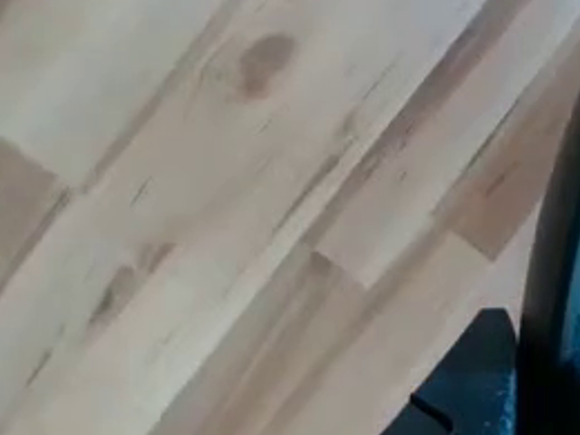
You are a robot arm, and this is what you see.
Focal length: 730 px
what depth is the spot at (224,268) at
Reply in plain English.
Approximately 365mm.

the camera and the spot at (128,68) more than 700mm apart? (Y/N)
N

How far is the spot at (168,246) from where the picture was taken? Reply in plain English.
Depth: 363mm.

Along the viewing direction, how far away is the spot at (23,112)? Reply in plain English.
356mm, roughly.

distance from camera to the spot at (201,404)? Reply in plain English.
370mm.

